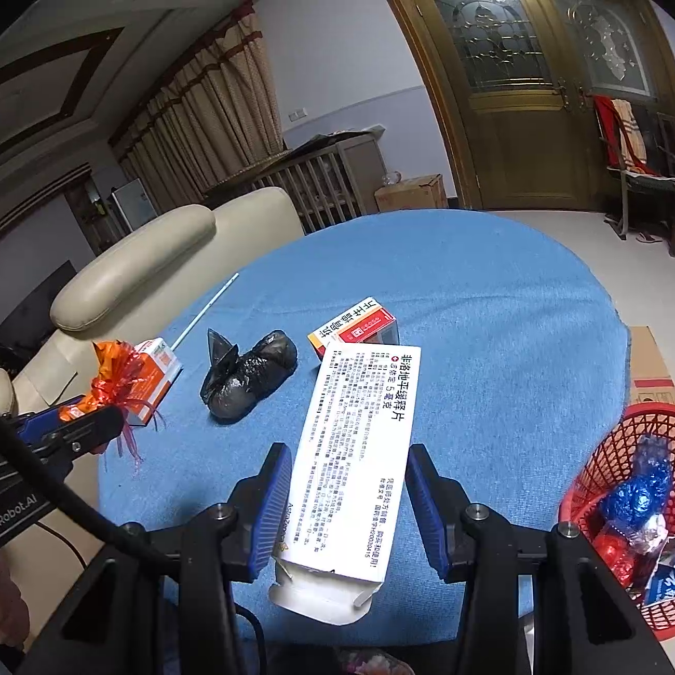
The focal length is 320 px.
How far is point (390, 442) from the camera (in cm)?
11.7
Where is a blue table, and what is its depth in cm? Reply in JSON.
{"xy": [495, 312], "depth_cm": 33.3}
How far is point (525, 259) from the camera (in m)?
0.398
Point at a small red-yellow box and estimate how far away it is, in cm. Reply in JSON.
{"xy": [358, 327], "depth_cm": 31.6}
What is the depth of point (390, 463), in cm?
11.3
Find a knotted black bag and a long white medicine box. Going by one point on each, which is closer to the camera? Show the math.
Knotted black bag: at (248, 379), depth: about 33.9 cm
Long white medicine box: at (360, 431), depth: about 12.3 cm
Compare the depths: 12.3 < 33.9
Answer: long white medicine box
